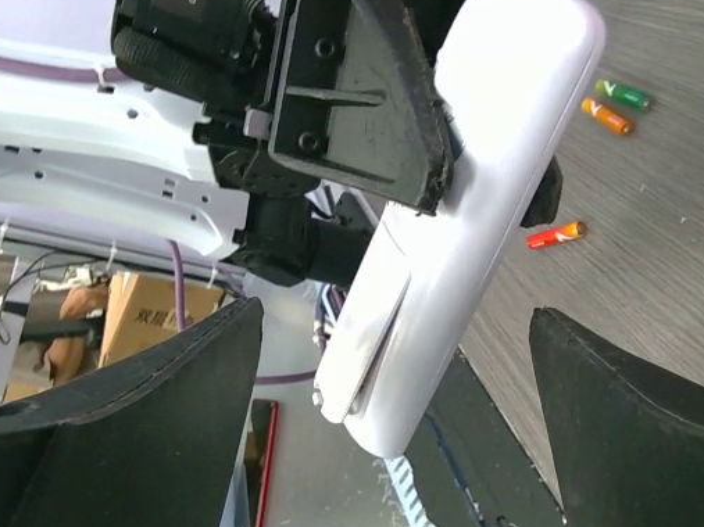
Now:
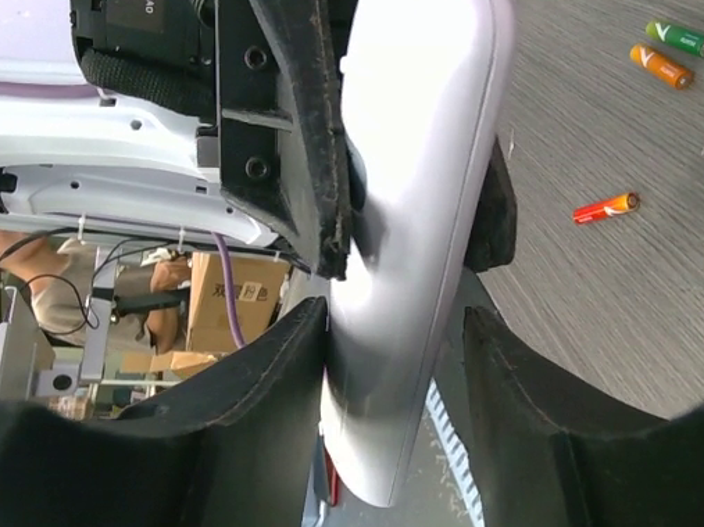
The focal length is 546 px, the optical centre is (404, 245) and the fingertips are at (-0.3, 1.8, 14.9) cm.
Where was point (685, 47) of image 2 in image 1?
[628, 102]
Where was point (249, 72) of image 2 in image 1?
[316, 59]
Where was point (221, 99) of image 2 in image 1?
[287, 78]
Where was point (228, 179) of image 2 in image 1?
[283, 144]
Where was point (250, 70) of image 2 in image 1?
[318, 57]
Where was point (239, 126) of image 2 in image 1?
[301, 103]
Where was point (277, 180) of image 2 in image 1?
[323, 156]
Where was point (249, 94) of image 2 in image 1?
[313, 78]
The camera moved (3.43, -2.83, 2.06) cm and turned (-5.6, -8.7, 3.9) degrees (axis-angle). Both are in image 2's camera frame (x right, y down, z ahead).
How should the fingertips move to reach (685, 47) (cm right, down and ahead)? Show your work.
In image 1: (628, 102)
Lens distortion: small
Without the rotation = (628, 102) rotated by (5.6, 8.7, -3.9) degrees = (728, 9)
Shift in x = 728 - 685 = 43 px
Pixels from centre = 728 - 404 = 324 px
Depth = (focal length * move right - pixels from centre * move ahead) / shift = (546 * 3.43 - 324 * 2.06) / 43 = (1872.78 - 667.44) / 43 = 1205.34 / 43 = 28.0 cm
Right of the camera ≈ 14.6 cm
Down from the camera ≈ -10.2 cm
Offset = (right, down, depth) - fingertips = (14.6, -10.2, 28.0) - (-0.3, 1.8, 14.9) = (14.9, -12.0, 13.1) cm
Is that point where the fingertips would close? no
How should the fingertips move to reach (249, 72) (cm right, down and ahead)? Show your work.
In image 1: (316, 59)
Lens distortion: small
Without the rotation = (316, 59) rotated by (5.6, 8.7, -3.9) degrees = (383, 4)
Shift in x = 383 - 249 = 134 px
Pixels from centre = 383 - 404 = -21 px
Depth = (focal length * move right - pixels from centre * move ahead) / shift = (546 * 3.43 - (-21) * 2.06) / 134 = (1872.78 - (-43.26)) / 134 = 1916.04 / 134 = 14.3 cm
Right of the camera = (x - centre x) * depth / focal length = (249 - 404) * 14.3 / 546 = -4.1 cm
Down from the camera = (y - centre y) * depth / focal length = (72 - 245) * 14.3 / 546 = -4.5 cm
Offset = (right, down, depth) - fingertips = (-4.1, -4.5, 14.3) - (-0.3, 1.8, 14.9) = (-3.8, -6.3, -0.6) cm
Is that point where the fingertips would close? no
